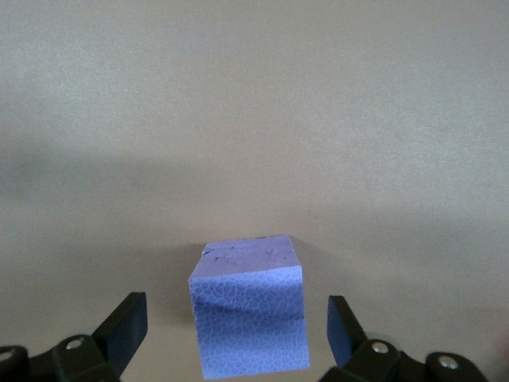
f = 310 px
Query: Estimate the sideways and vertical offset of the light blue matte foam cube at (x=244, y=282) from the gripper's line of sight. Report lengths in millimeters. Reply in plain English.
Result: Shift 4 millimetres to the right and 18 millimetres up.
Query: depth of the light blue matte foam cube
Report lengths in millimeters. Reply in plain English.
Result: It's about 159 millimetres away.
